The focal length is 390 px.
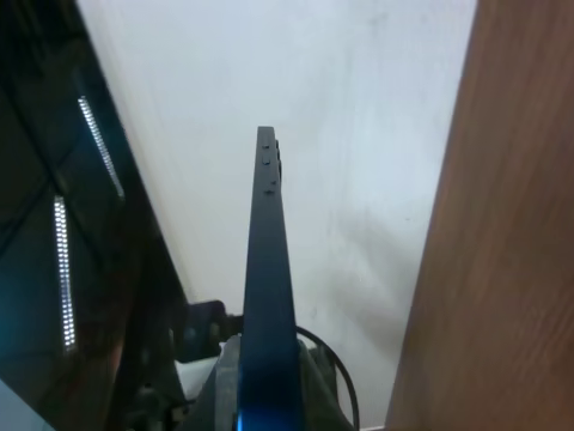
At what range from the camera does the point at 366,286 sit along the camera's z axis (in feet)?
2.186

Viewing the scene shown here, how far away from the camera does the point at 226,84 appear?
0.421 metres

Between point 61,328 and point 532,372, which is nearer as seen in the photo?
point 532,372

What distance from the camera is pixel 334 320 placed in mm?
723

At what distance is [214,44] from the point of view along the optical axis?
39.3 cm

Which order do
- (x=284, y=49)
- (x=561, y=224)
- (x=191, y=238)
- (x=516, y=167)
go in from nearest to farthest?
(x=561, y=224) → (x=516, y=167) → (x=284, y=49) → (x=191, y=238)

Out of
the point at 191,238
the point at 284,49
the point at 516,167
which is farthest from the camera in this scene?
the point at 191,238

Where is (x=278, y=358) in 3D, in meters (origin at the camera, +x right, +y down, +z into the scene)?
(-0.002, 0.027, 0.072)

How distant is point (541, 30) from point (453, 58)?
11.8 centimetres

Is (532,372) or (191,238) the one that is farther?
(191,238)

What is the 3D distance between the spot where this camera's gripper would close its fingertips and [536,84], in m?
0.343

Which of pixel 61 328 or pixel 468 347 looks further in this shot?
pixel 61 328

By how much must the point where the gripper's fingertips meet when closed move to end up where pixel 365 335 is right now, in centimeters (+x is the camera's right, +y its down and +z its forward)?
(15.5, 19.9, 66.6)

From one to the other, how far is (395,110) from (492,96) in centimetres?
10.6

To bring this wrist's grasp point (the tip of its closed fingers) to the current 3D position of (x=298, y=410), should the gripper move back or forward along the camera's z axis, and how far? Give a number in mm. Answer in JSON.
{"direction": "back", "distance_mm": 36}

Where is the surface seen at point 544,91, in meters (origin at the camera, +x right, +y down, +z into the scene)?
(0.208, -0.100, 0.317)

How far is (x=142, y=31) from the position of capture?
377 mm

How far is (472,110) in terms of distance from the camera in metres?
0.425

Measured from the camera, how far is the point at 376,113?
1.513 ft

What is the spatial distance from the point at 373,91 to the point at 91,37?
303 mm

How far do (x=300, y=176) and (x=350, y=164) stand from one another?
0.067 m

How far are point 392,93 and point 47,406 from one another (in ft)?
3.462

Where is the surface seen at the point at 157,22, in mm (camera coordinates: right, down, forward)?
(-127, -189, 374)

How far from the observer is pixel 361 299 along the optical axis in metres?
0.688

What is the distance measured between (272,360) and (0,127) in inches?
25.60

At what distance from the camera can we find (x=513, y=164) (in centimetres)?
36.7

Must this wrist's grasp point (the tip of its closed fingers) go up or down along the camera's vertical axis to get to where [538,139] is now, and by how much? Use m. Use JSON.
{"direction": "up", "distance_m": 0.098}
